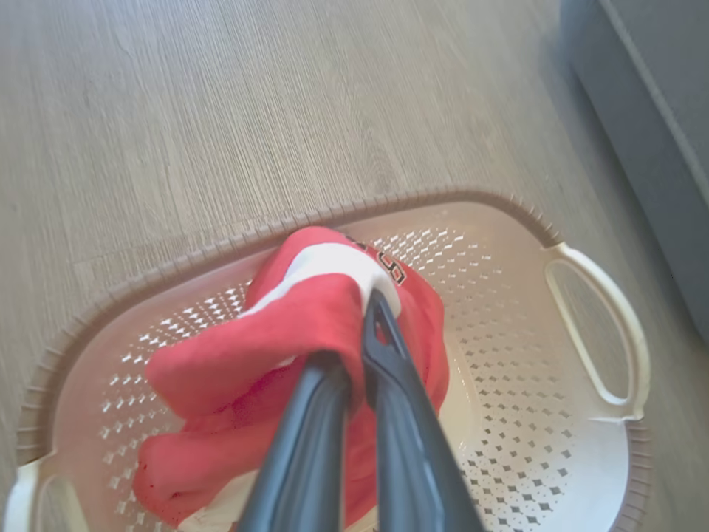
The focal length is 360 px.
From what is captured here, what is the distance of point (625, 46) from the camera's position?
1.139 ft

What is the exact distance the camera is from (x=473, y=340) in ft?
1.058

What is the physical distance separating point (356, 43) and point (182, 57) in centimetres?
18.7

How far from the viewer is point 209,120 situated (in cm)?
34.6

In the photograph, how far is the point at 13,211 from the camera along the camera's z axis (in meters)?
0.294

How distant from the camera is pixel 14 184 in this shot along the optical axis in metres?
0.298

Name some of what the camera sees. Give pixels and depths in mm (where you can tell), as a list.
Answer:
- red garment [283, 332]
- basket [491, 243]: 243 mm
- white side handle [610, 332]

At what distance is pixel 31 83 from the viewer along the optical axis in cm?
31.6

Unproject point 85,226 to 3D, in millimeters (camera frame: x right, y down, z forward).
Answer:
(-225, -33, 304)

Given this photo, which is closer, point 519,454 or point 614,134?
point 519,454

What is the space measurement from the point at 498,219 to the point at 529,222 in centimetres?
1.9

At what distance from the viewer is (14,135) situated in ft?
0.998

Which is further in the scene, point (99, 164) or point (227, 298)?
point (99, 164)

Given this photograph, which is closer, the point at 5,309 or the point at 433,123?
the point at 5,309

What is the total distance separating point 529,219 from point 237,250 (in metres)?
0.172

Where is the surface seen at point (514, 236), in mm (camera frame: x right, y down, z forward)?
(104, -20, 230)

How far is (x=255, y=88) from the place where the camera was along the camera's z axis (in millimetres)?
364

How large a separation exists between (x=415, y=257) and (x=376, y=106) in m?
0.212
